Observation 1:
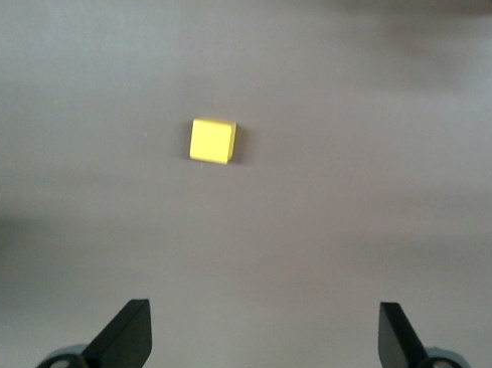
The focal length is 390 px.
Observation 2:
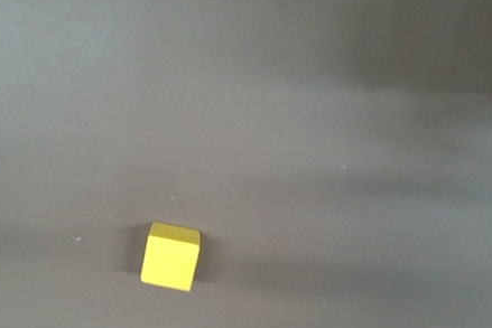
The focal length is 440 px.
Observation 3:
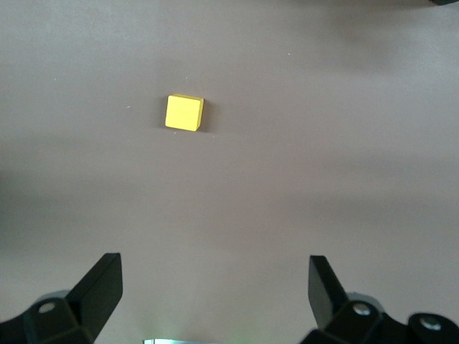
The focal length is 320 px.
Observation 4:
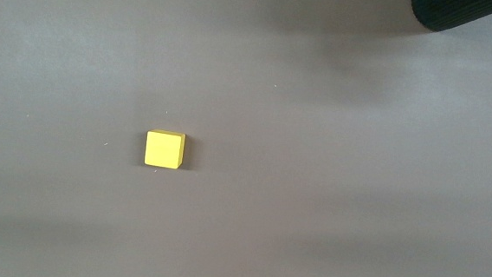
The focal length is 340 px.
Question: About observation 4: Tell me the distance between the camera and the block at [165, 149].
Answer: 0.493 meters

